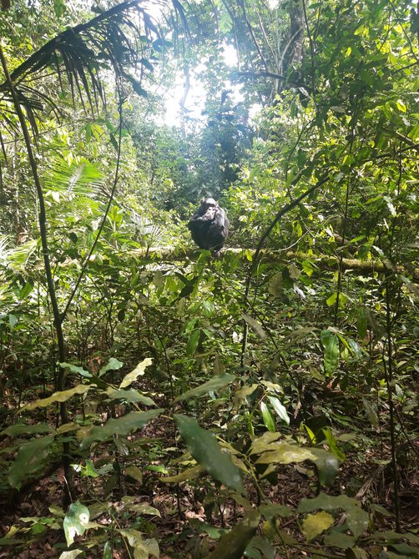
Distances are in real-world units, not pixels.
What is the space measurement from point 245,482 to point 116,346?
2.64 feet

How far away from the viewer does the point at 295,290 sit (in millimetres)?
1231

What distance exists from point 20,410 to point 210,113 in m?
11.0

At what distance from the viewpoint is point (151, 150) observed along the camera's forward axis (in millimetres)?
10352

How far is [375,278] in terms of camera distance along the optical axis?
1.55 meters

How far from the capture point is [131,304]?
1772 millimetres

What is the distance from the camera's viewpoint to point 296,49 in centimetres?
883

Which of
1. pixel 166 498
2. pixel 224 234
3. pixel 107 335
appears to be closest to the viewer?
pixel 166 498

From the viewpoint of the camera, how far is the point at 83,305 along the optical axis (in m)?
2.79

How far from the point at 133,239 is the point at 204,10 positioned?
1394mm

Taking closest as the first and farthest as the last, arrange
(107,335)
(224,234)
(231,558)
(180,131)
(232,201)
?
(231,558), (107,335), (224,234), (232,201), (180,131)

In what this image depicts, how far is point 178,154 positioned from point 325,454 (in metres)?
10.8

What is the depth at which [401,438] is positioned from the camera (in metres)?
1.66

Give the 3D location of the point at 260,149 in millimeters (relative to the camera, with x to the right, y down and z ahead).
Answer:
(1116, -2821, 7582)

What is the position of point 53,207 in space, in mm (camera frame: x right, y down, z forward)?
(-1180, -544, 2631)

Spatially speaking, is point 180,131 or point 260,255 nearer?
point 260,255

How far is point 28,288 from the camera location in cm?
173

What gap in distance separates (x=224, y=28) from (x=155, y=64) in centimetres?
37

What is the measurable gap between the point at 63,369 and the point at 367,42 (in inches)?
77.3

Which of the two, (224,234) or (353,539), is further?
(224,234)

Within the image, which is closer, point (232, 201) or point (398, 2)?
point (398, 2)

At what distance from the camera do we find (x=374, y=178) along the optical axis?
221 centimetres

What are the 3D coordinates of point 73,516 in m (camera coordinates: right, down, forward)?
(-0.30, 0.53, 0.78)
